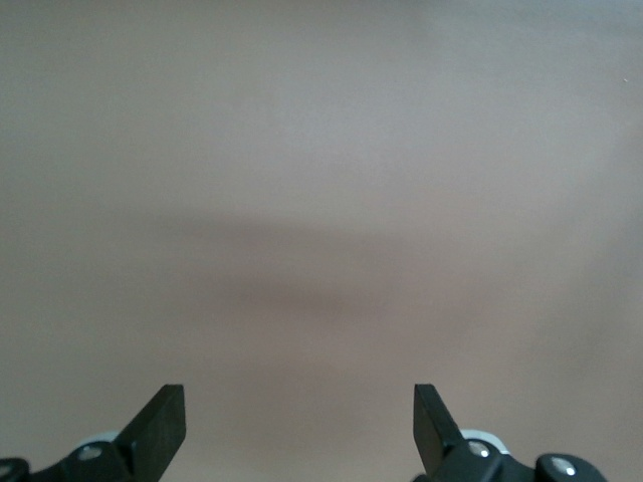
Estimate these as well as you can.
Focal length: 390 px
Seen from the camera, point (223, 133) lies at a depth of 49.6 centimeters.
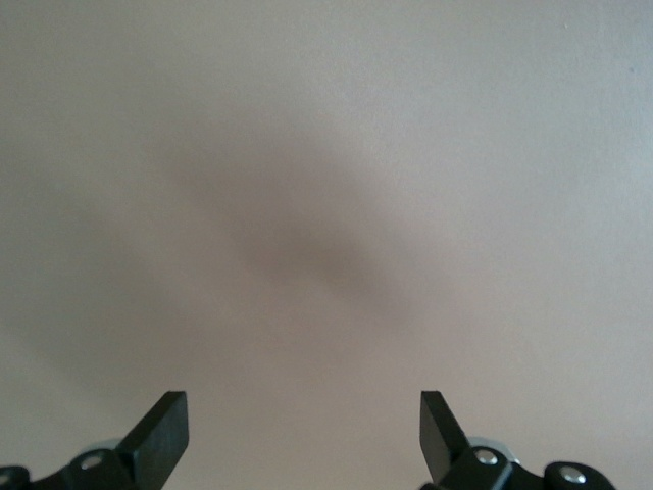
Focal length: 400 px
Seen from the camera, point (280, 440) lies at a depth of 33.2 centimeters.
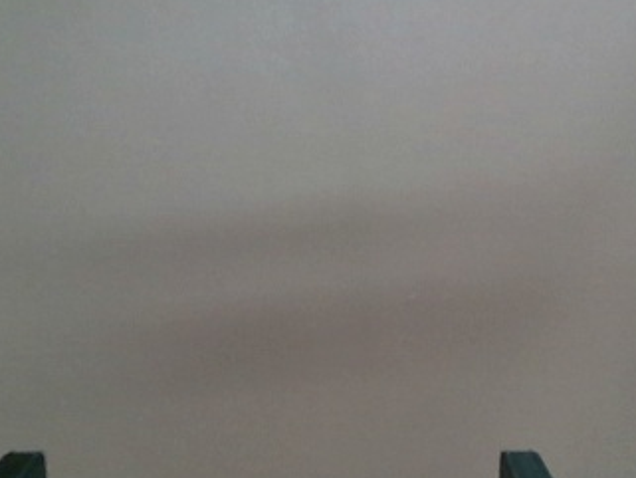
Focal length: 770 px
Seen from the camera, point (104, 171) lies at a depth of 56.7 centimeters.
